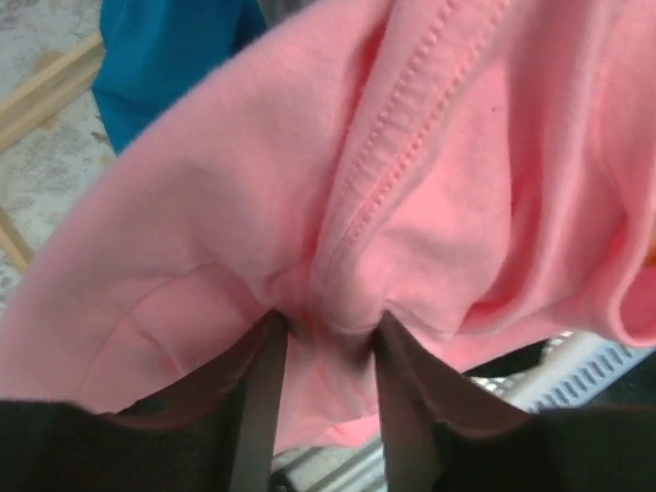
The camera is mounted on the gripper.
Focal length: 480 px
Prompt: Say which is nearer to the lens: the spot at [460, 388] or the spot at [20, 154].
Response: The spot at [460, 388]

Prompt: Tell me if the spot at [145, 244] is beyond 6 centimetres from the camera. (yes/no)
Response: Yes

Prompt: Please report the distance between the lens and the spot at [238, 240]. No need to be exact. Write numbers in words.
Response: Eleven centimetres

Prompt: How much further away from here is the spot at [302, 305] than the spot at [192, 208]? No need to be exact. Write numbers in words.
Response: Two centimetres

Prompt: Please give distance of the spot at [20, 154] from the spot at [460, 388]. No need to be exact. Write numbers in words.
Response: Fifty-six centimetres

